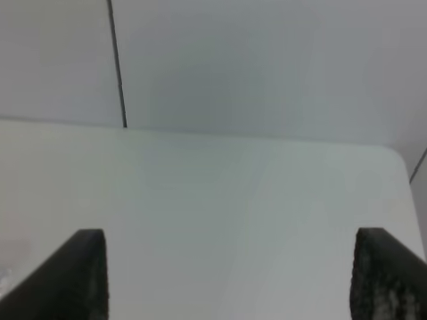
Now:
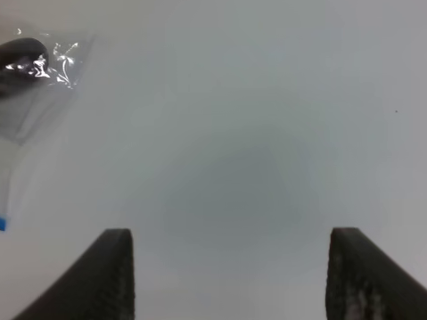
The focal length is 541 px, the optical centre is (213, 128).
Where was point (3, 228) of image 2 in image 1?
out of view
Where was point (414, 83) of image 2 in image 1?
[313, 316]
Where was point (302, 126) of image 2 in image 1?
out of view
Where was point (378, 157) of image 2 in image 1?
out of view
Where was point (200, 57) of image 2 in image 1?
[115, 279]
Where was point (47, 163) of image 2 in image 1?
out of view
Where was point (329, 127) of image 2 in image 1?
out of view
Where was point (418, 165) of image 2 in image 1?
out of view
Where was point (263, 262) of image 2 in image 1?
out of view
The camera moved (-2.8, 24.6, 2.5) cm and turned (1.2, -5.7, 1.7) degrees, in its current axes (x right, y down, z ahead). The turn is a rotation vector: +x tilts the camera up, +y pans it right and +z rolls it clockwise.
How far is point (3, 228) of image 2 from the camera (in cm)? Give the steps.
Same point in image 1: out of view, so can't triangulate
Estimated depth ≈ 42.5 cm
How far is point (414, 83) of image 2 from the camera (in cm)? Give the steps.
Same point in image 1: (313, 316)
Lens distortion: small
With the camera's turn undone = (313, 316) rotated by (-1.2, 5.7, -1.7) degrees = (377, 330)
Parallax in y = 330 - 83 = 247 px
Pixels from centre = 330 - 128 = 202 px
Depth = (focal length * move down - pixels from centre * move ahead) / parallax = (541 * 24.6 - 202 * 2.5) / 247 = (13308.6 - 505) / 247 = 12803.6 / 247 = 51.8 cm
